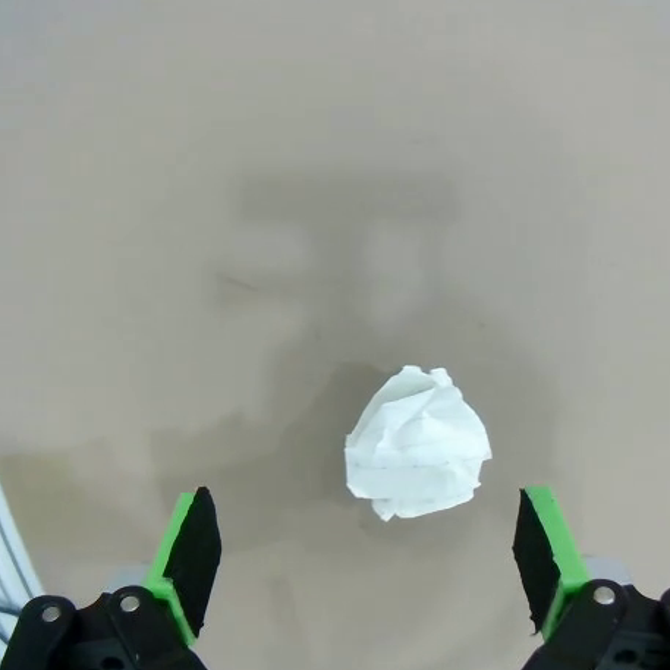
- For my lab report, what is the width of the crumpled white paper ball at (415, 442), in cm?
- about 4.6 cm
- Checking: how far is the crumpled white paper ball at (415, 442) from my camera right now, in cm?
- about 15.9 cm
